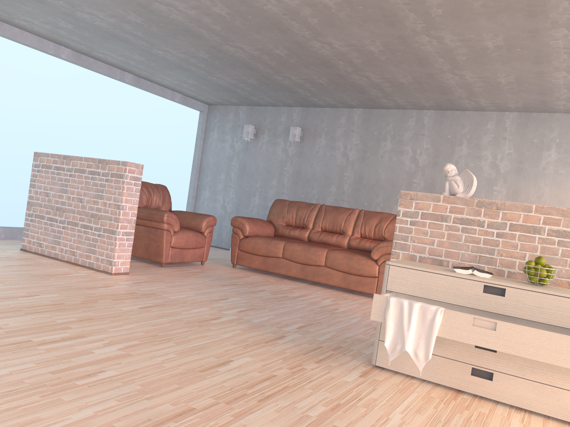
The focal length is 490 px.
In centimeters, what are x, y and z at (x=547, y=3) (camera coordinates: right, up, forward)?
(179, 144, 336)

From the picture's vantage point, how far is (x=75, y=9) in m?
4.82

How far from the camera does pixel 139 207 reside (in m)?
5.55

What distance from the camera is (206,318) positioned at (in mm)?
3406

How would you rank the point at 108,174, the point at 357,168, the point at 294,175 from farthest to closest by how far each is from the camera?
the point at 294,175 > the point at 357,168 > the point at 108,174

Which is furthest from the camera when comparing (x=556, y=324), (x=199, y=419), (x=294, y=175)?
(x=294, y=175)

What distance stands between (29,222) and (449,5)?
4.50m

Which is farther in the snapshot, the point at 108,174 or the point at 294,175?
the point at 294,175

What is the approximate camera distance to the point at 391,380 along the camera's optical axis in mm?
2642

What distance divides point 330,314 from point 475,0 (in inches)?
104

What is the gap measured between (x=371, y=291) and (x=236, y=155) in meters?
4.02

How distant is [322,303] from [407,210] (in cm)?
168

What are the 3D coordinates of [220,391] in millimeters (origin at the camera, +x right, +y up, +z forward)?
(-282, -776, 2148)

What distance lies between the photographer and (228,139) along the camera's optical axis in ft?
28.0

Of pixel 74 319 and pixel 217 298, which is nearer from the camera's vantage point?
pixel 74 319

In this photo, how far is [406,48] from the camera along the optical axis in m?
4.59

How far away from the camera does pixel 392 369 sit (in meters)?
2.76

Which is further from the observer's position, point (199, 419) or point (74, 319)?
point (74, 319)

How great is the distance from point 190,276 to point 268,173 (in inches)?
132

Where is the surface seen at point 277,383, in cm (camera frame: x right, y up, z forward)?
(-4, -81, 234)

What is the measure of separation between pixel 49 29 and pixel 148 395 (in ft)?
16.5

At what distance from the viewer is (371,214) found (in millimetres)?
6198

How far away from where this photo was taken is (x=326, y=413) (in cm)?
207
